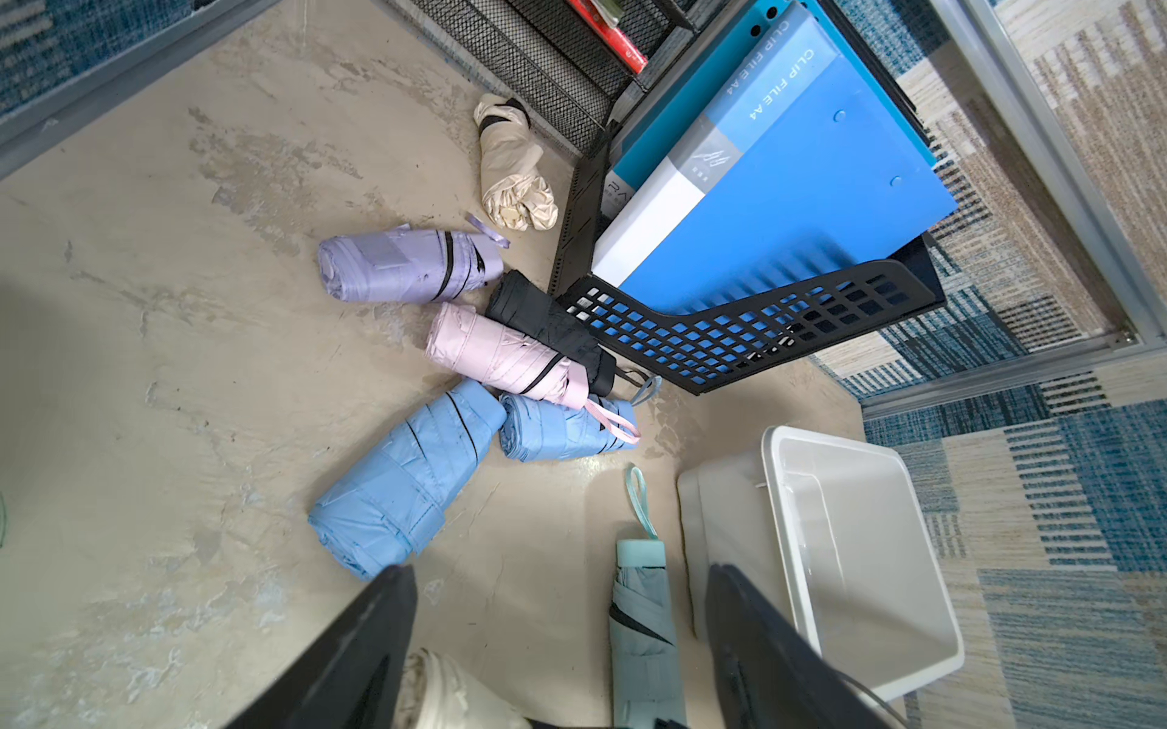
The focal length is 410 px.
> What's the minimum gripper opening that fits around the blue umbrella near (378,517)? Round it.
7 cm
